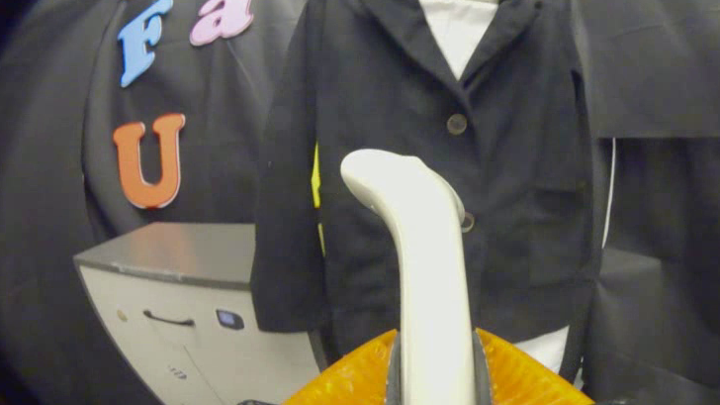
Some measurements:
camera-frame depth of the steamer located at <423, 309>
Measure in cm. approximately 11.8 centimetres
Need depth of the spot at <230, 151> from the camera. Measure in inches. approximately 33.5 inches
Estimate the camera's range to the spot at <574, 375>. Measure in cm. approximately 85.8 centimetres
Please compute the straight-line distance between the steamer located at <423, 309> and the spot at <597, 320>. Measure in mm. approximately 1096 millimetres
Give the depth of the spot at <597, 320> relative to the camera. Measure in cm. approximately 78.9 centimetres
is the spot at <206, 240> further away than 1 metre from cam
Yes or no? no
